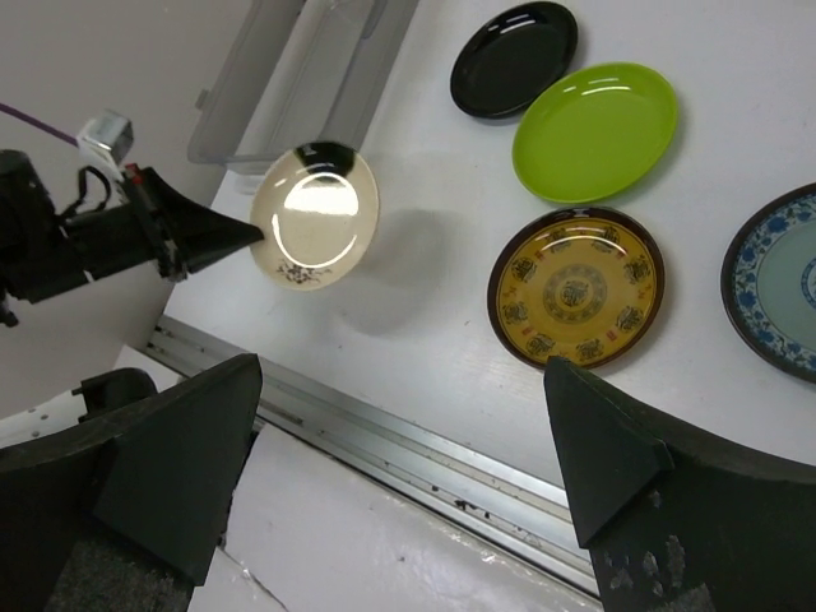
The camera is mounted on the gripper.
**Which side edge of the image, left or right, would the lime green plate at (599,128) reach if pushed sideways along the longest route out?**
left

**In which direction, left or right, would the lime green plate at (599,128) travel across the frame if it were taken away from the middle?**
right

**Which image half, left or right, should the arm drop a lid in so it is on the other side from the part of the dark plate at (769,267)?**
left

